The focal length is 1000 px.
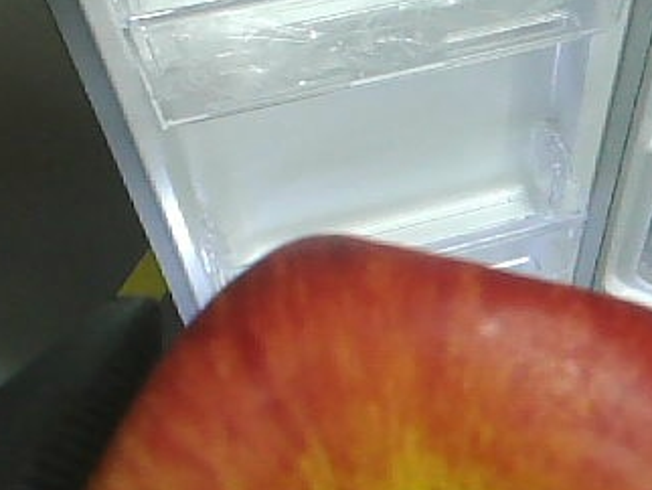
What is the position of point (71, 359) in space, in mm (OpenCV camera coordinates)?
(-24, 11, 102)

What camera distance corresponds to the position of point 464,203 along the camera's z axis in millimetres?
813

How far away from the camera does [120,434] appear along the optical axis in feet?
0.314

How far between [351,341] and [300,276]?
0.44 inches

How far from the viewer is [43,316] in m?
1.310

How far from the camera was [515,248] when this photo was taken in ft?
2.689

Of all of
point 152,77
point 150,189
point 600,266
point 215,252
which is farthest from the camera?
point 600,266

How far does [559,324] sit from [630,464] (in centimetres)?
1.4

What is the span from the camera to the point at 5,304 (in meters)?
1.325

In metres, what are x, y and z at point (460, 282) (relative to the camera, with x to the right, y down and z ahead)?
(0.013, 0.004, 0.097)

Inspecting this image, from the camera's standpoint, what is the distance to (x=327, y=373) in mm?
92

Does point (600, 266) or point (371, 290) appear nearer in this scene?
point (371, 290)

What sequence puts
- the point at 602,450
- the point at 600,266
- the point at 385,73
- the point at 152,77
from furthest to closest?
the point at 600,266, the point at 385,73, the point at 152,77, the point at 602,450

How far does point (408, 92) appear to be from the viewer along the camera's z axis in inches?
26.99

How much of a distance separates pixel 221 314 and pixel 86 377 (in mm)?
14

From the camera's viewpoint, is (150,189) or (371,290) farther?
(150,189)

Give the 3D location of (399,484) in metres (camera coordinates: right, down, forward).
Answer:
(0.007, 0.020, 0.089)

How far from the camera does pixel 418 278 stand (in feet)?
0.324

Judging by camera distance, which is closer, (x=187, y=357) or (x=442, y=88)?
(x=187, y=357)

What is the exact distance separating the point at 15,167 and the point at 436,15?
3.373ft

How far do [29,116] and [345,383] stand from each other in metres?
1.480

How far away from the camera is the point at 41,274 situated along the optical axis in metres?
1.343
